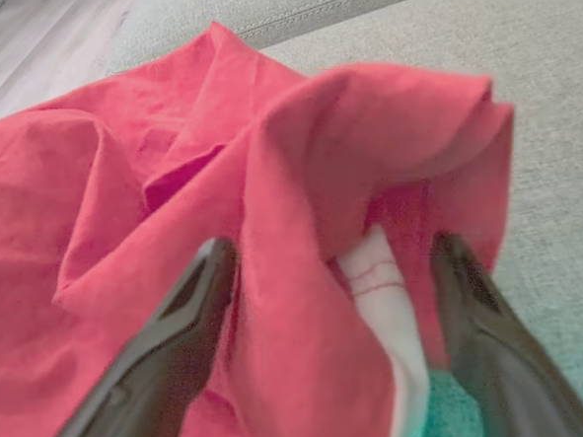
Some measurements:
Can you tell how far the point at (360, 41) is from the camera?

Roughly 262 millimeters

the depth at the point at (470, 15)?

Roughly 241 millimeters

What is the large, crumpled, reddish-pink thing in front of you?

It is a piece of cloth, possibly a garment.

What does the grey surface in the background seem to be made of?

It seems to be covered in woven fabric, like upholstery.

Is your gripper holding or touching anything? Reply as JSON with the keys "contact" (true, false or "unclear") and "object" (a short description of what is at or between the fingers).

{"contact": "unclear", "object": "reddish-pink cloth"}

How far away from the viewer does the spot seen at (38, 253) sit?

Roughly 137 millimeters

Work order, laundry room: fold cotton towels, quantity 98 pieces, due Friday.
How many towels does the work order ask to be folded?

The work order asks for 98 pieces to be folded.

